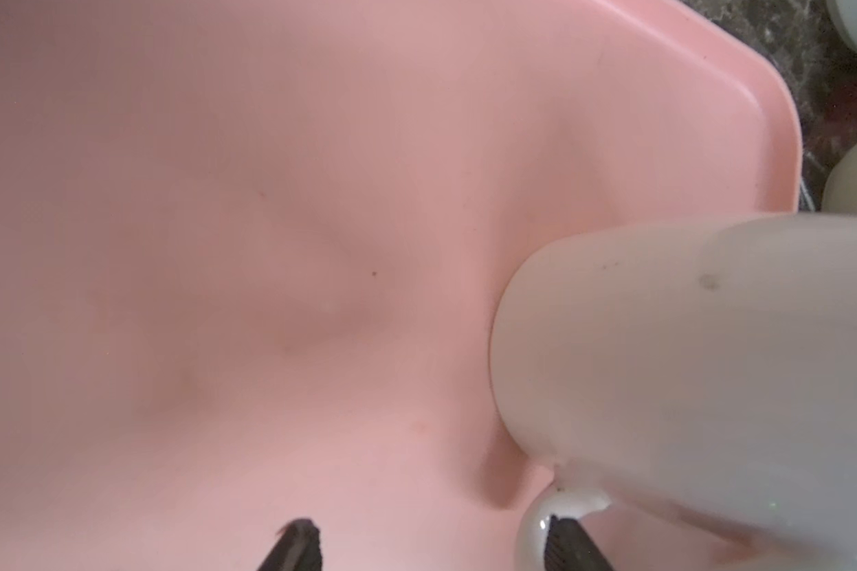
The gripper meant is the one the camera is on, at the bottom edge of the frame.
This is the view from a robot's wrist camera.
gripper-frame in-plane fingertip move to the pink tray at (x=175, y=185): Left: 0.066m / up: 0.055m
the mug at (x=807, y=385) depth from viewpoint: 0.081m
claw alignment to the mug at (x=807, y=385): Right: 0.067m / up: 0.036m
